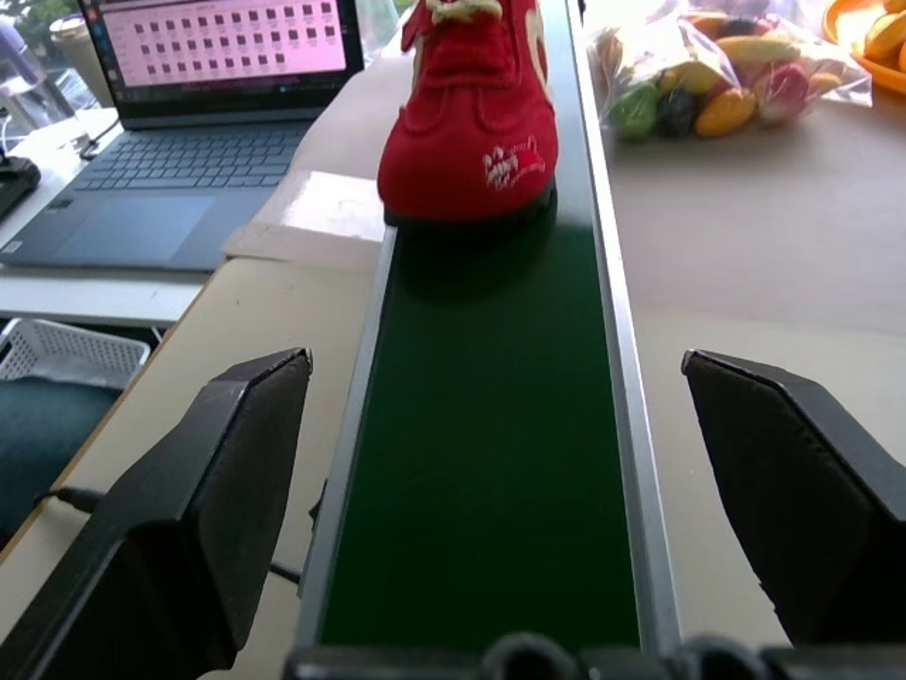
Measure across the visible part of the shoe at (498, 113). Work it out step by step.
True span ~ 5.5 cm
Edge pixels: (398, 113), (554, 113)
Span in the image = 554 - 398 = 156 px
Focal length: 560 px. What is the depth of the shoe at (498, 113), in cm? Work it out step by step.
Distance from the camera = focal length * true span / span in the image = 560 * 5.5 / 156 = 19.7 cm
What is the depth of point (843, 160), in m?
0.324
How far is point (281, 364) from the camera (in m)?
0.089
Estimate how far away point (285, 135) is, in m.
0.589
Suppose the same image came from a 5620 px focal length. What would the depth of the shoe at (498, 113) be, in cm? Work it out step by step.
Distance from the camera = focal length * true span / span in the image = 5620 * 5.5 / 156 = 198.1 cm
